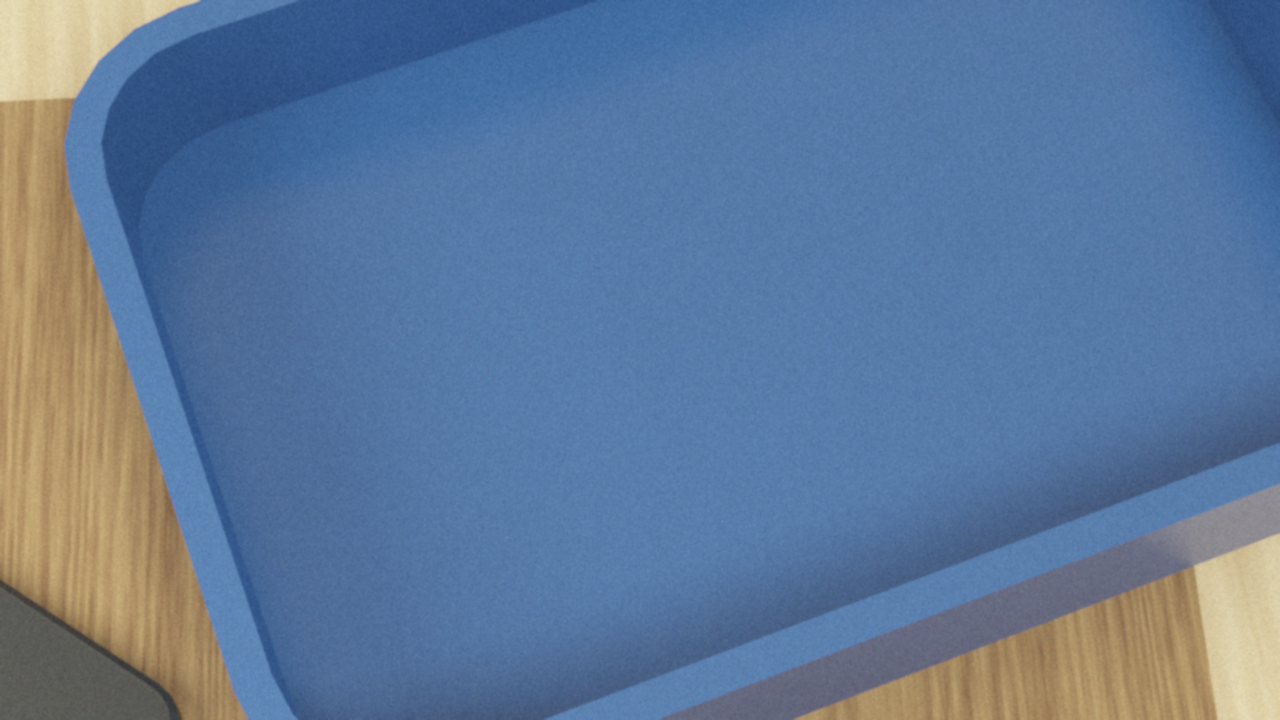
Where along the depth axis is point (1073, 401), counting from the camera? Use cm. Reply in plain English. 50.1 centimeters from the camera.
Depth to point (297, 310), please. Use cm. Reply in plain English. Approximately 51.0 centimeters.
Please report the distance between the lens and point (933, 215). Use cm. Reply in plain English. It's roughly 51.9 centimeters from the lens.
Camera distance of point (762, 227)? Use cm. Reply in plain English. Approximately 51.7 centimeters.
